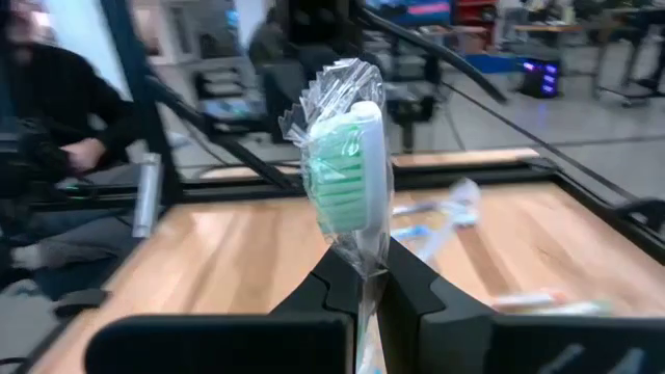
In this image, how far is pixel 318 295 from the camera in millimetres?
66

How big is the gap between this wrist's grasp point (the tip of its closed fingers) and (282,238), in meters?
0.425

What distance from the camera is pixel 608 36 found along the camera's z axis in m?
4.280

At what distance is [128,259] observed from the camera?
1.629 feet

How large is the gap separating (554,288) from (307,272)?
0.975ft

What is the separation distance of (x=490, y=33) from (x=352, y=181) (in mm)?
5986

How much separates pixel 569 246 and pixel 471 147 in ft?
9.071

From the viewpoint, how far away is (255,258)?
1.573 ft

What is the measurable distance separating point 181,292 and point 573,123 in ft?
13.270

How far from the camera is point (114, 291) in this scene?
0.434 metres

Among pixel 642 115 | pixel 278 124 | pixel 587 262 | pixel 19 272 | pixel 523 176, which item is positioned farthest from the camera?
pixel 642 115

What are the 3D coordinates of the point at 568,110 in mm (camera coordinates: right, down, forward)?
(2674, -876, 3781)

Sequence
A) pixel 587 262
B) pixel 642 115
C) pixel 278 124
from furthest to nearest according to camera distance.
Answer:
pixel 642 115 > pixel 587 262 > pixel 278 124

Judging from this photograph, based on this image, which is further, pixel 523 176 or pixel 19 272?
pixel 19 272

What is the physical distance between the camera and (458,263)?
0.439 m

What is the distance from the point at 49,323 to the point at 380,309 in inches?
19.00

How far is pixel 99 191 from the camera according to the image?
2.172 feet

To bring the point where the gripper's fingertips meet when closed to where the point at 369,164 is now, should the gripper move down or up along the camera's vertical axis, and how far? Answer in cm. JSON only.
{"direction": "up", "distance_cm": 2.4}

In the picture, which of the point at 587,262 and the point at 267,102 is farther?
the point at 587,262

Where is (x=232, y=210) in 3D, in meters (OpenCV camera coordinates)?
(-0.181, 0.040, 0.607)

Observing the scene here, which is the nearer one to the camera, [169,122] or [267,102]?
[267,102]

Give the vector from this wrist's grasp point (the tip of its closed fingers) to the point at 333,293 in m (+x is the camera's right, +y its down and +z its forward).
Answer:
(-0.010, 0.002, -0.043)

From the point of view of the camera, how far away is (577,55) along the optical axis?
15.027ft

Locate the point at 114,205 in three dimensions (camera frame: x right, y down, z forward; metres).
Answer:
(-0.418, 0.033, 0.642)

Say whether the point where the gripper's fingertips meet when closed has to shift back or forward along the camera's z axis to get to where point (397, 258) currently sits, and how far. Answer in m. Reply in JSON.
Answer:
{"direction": "back", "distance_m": 0.025}

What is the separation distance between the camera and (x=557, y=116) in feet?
11.776

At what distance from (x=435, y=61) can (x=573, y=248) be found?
0.363 m
